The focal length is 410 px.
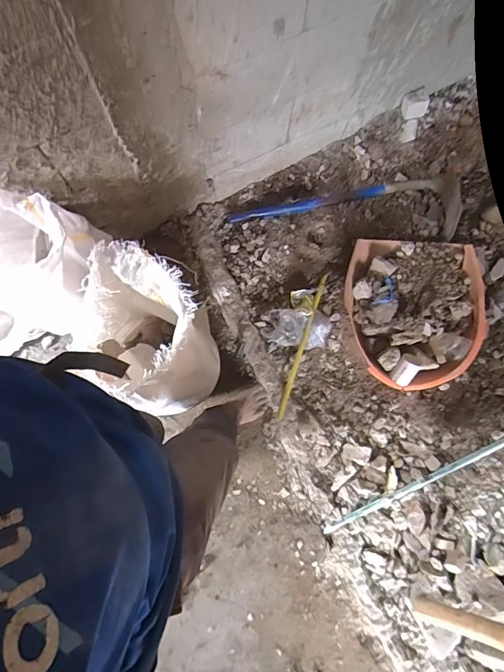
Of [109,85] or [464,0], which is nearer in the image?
[109,85]

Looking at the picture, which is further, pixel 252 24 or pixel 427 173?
pixel 427 173

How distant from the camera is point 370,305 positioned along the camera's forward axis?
1168 mm

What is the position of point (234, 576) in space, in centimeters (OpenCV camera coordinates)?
(-5.0, 67.9, 116.3)

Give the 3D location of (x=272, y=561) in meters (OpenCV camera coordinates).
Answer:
(0.058, 0.643, 1.171)

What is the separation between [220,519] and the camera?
3.940 feet

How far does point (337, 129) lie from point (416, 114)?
0.237m

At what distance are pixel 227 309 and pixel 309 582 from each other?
2.698 feet

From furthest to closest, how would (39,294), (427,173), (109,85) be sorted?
(427,173)
(39,294)
(109,85)

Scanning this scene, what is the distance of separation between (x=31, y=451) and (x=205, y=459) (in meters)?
0.467

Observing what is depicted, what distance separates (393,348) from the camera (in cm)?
115.5

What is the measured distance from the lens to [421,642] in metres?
1.122

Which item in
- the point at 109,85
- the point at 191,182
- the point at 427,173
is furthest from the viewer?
the point at 427,173

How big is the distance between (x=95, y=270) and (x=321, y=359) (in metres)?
0.748

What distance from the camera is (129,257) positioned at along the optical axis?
78.5 cm

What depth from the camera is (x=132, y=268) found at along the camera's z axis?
79.9 centimetres

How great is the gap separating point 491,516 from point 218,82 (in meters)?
1.327

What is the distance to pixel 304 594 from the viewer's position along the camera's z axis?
1.157 m

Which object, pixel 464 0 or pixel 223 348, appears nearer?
pixel 464 0

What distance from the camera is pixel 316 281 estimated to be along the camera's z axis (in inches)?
50.80

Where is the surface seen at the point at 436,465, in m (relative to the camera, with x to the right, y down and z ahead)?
(0.542, 0.382, 1.211)

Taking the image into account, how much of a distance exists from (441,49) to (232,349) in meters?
0.971

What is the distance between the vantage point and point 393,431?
49.05 inches
